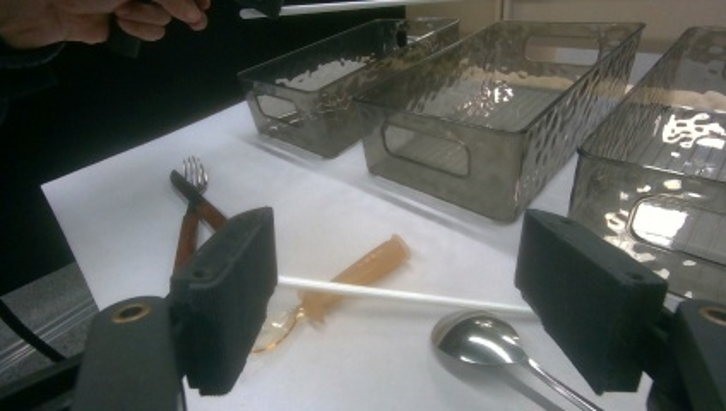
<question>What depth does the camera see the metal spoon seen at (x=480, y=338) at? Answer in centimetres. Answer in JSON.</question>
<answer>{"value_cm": 20.2}</answer>
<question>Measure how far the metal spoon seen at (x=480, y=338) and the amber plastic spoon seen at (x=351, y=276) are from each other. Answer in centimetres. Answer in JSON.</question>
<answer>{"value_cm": 8.7}</answer>
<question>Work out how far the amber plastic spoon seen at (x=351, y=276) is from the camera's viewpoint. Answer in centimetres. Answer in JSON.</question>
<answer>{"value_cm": 24.6}</answer>
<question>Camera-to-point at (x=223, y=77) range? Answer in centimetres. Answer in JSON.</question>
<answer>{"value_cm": 123.1}</answer>
